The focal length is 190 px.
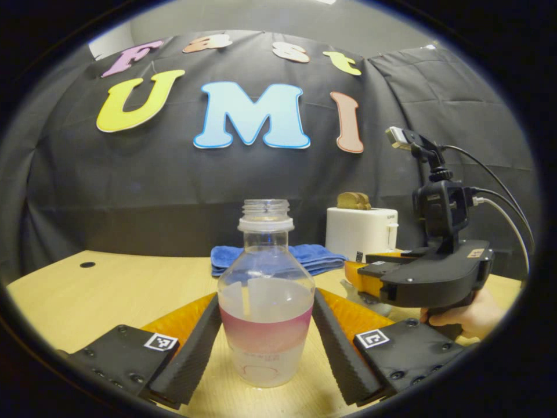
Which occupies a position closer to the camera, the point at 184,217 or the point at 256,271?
the point at 256,271

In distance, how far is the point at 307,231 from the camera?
59.5 centimetres

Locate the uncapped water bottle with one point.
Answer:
(266, 302)

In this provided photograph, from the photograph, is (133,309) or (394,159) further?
(394,159)

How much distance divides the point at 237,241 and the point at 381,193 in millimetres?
593

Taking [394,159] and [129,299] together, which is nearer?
[129,299]

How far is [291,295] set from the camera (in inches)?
3.89

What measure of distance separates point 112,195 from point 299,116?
71.7 centimetres

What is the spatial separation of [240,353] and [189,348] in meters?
0.063

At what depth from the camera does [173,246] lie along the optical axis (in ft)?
1.632

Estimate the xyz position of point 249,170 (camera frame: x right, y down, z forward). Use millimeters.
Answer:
(-85, -133, 544)

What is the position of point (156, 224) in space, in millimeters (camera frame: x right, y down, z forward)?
(-374, 54, 480)

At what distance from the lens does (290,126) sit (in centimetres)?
56.9

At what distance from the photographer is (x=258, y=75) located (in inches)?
21.48

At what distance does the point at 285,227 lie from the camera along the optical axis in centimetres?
10.7

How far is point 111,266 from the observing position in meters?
0.354

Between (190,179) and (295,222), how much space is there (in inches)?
14.07

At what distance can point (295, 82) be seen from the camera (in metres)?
0.581
